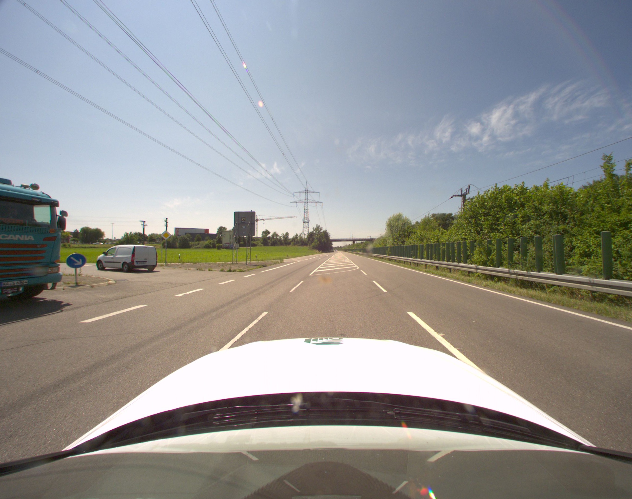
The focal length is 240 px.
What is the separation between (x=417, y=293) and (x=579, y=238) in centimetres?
647

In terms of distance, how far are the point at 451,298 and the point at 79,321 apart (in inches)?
377

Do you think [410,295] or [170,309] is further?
[410,295]

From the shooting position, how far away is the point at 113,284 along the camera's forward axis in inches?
404

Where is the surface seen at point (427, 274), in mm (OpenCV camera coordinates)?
(6280, 1532, 13921)

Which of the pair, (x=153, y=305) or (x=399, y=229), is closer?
(x=153, y=305)

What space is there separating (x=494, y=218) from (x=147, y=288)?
18.8m

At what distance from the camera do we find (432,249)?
17353 millimetres

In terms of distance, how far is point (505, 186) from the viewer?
1414 cm

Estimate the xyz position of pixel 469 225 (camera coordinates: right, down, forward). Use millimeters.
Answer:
(9968, -1511, 15797)

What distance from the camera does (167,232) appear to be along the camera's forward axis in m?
19.9

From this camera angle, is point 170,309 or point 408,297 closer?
point 170,309

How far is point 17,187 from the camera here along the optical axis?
6.71 meters

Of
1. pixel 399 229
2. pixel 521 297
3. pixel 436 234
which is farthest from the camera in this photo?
pixel 399 229

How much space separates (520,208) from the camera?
12659 millimetres

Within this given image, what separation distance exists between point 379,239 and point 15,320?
192ft

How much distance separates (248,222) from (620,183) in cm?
2462

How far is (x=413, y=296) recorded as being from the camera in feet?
24.7

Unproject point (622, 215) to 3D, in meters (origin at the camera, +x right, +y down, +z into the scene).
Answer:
(9.36, -1.00, 7.32)

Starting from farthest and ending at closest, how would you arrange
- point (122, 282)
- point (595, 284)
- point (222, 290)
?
1. point (122, 282)
2. point (222, 290)
3. point (595, 284)

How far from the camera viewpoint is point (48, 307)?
257 inches

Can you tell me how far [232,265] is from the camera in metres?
21.3

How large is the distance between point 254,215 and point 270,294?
17.6 metres
